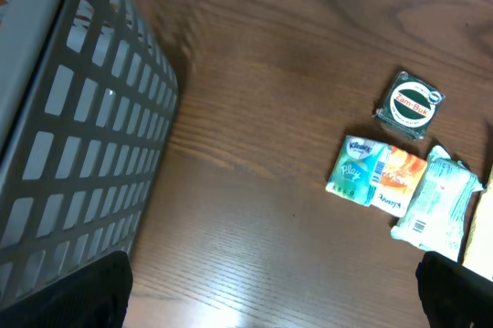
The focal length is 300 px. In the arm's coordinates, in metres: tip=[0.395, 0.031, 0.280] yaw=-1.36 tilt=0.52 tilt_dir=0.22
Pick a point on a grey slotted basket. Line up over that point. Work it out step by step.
Grey slotted basket: pixel (65, 189)
Spot straight below the gripper: (270, 205)
Gap right in the image ≈ -0.132 m
Gap up in the image ≈ 0.021 m
Image right, in the arm's axes = (cos(yaw), sin(yaw)) = (cos(-1.36), sin(-1.36)) = (0.209, -0.978)
Image up, in the arm's axes = (-sin(yaw), cos(yaw)) = (0.978, 0.209)
Move = gap right · image right + gap up · image up = -0.132 · (0.209, -0.978) + 0.021 · (0.978, 0.209) = (-0.007, 0.133) m
Target = tip + move = (0.395, 0.031) + (-0.007, 0.133) = (0.388, 0.164) m
Distance to move = √((-0.007)² + 0.133²) = 0.133 m
Lined up before moving (within 0.02 m)? 0.133 ≥ 0.02, so no
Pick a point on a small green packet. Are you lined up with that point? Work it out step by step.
Small green packet: pixel (412, 101)
Spot straight below the gripper: (270, 205)
Gap right in the image ≈ 0.171 m
Gap up in the image ≈ 0.130 m
Image right, in the arm's axes = (cos(yaw), sin(yaw)) = (cos(-1.36), sin(-1.36)) = (0.209, -0.978)
Image up, in the arm's axes = (-sin(yaw), cos(yaw)) = (0.978, 0.209)
Move = gap right · image right + gap up · image up = 0.171 · (0.209, -0.978) + 0.130 · (0.978, 0.209) = (0.163, -0.140) m
Target = tip + move = (0.395, 0.031) + (0.163, -0.140) = (0.558, -0.109) m
Distance to move = √(0.163² + (-0.140)²) = 0.215 m
Lined up (within 0.02 m)? 0.215 ≥ 0.02, so no
